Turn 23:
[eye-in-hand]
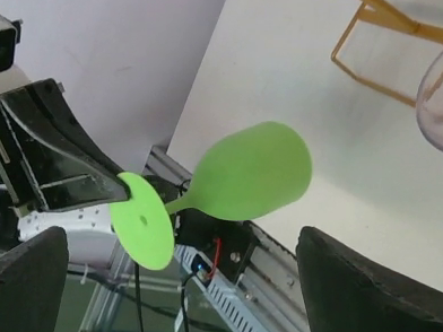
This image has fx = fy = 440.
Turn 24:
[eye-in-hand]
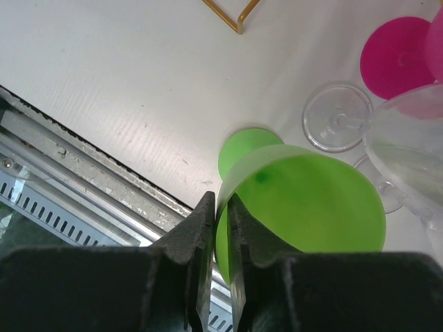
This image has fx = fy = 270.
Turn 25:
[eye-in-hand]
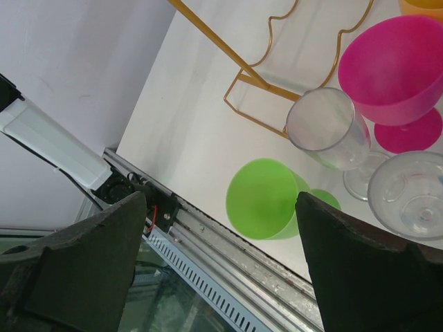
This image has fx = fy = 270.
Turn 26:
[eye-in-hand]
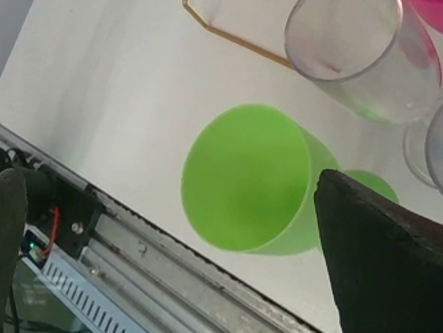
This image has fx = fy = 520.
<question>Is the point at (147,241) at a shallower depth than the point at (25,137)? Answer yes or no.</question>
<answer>Yes</answer>
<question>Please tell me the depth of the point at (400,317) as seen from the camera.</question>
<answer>It's roughly 10.0 cm from the lens.</answer>
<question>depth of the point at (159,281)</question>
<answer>Roughly 52.3 cm from the viewpoint.</answer>
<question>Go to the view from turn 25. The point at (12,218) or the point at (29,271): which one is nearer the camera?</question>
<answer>That would be the point at (29,271).</answer>
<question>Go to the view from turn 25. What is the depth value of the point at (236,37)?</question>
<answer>It's about 59.5 cm away.</answer>
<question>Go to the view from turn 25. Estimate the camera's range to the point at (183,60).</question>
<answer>About 69.4 cm.</answer>
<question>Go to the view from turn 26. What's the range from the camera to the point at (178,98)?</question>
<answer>It's 55.5 cm away.</answer>
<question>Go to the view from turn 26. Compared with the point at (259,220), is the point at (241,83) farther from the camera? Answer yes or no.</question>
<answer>Yes</answer>
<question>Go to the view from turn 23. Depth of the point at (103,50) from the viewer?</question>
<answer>79.5 cm from the camera.</answer>
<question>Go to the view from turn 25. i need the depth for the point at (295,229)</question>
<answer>I'd say 27.2 cm.</answer>
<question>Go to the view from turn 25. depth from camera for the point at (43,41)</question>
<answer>64.5 cm from the camera.</answer>
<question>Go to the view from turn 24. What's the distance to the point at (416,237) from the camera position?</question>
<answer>That's 29.5 cm.</answer>
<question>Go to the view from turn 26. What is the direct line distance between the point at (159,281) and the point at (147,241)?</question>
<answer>My estimate is 4.3 cm.</answer>
